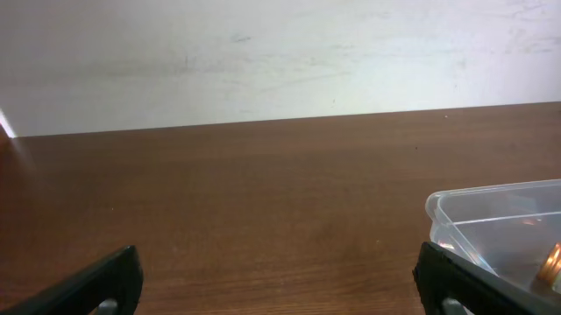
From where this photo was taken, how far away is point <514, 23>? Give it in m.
0.557 meters
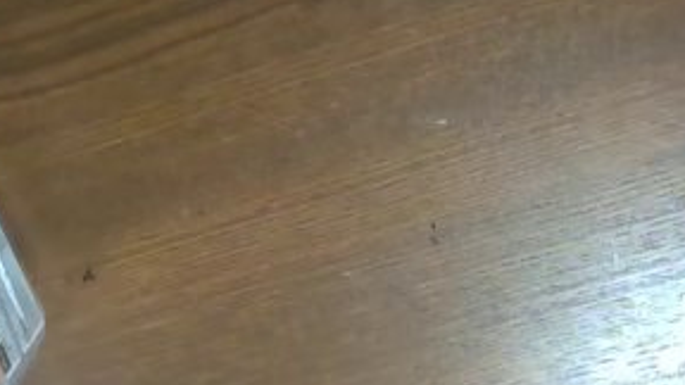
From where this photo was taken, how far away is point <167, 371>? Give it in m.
0.320 meters
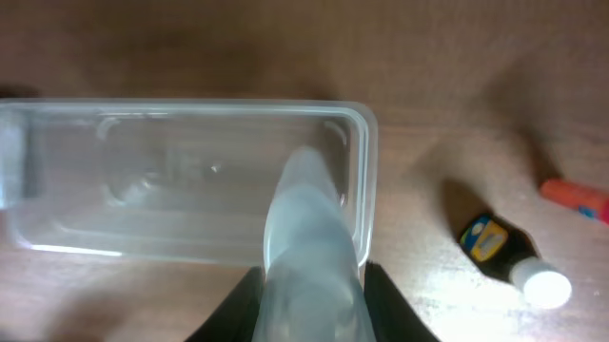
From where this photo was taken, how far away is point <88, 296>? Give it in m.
0.397 meters
